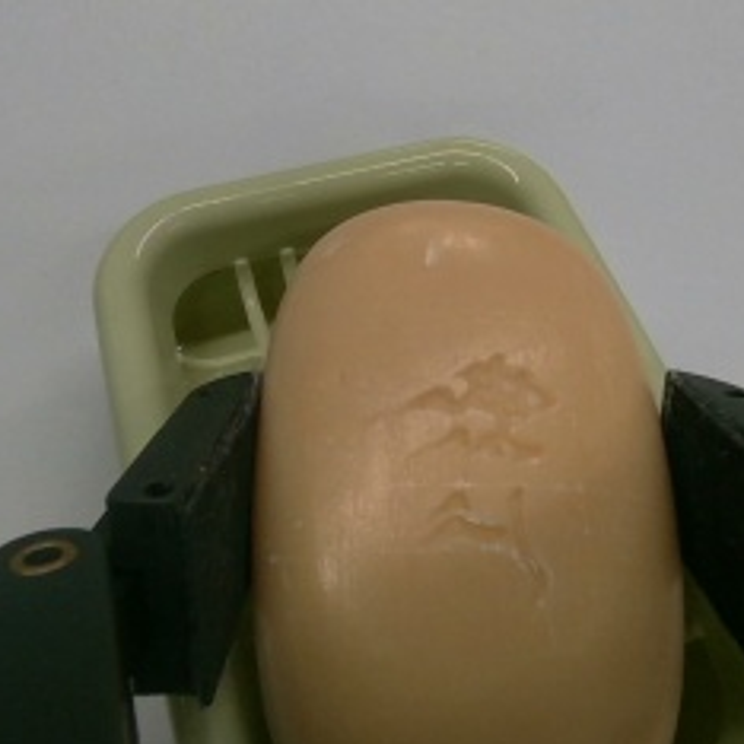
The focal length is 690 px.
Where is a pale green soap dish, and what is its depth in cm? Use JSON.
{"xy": [205, 252], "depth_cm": 12.1}
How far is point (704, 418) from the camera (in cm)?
8.3
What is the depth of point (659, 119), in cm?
18.1
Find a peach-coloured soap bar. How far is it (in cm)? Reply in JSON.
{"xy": [468, 567], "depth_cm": 7.4}
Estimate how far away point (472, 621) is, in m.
0.07
